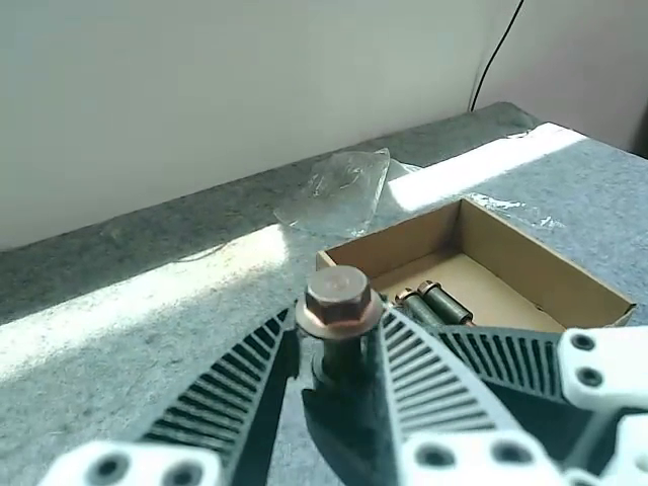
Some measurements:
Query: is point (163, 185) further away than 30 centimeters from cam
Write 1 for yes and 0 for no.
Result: 1
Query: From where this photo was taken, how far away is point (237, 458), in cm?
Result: 8.1 centimeters
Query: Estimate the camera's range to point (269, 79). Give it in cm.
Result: 48.6 centimeters
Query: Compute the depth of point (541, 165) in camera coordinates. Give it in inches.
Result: 22.0 inches
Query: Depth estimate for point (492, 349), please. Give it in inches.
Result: 4.9 inches
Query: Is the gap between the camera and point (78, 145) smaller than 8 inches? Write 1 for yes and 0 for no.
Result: 0
